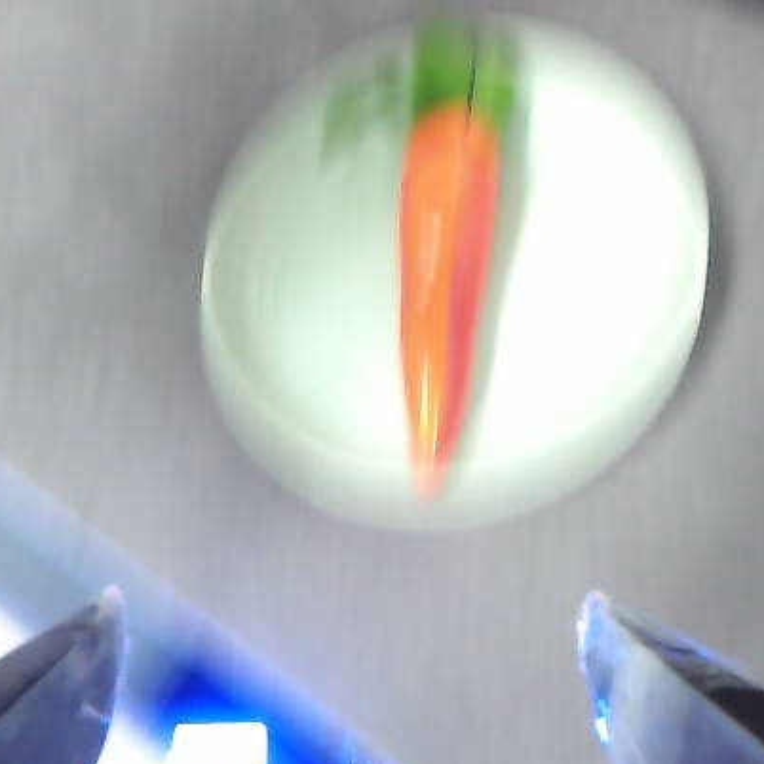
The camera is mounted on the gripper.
### Sideways adjustment for the blurred plate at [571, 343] in mm?
right: 85

### After going 400 millimetres forward, am I still short of the blurred plate? Yes or no?
No.

